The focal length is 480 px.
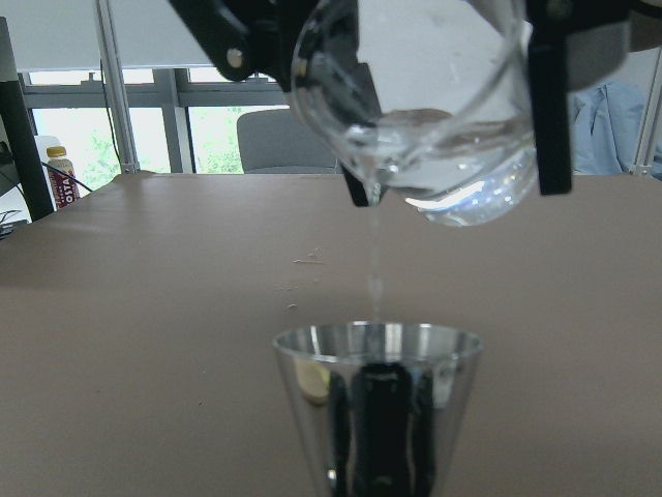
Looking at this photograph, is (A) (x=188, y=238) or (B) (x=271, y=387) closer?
(B) (x=271, y=387)

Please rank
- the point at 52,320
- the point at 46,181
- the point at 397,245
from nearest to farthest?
1. the point at 52,320
2. the point at 397,245
3. the point at 46,181

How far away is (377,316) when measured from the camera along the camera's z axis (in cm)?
53.0

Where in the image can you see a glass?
(434, 114)

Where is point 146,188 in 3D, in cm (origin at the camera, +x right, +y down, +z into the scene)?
(-39.6, -13.3, 103.0)

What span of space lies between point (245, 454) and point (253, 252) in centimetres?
38.3

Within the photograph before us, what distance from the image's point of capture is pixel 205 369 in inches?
17.55

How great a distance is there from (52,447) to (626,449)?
425mm

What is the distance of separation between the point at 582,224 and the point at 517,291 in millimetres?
298

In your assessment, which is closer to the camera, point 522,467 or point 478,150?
point 478,150

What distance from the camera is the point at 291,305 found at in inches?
21.75

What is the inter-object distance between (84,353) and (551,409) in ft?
1.411

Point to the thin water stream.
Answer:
[375,258]

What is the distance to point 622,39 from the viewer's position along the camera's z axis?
95 mm

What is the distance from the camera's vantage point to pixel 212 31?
128 mm

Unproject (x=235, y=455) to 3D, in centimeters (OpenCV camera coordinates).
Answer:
(-7.0, 14.9, 35.1)

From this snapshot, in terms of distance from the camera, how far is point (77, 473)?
0.337m

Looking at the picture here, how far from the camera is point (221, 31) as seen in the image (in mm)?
127

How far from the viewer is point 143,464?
0.344m
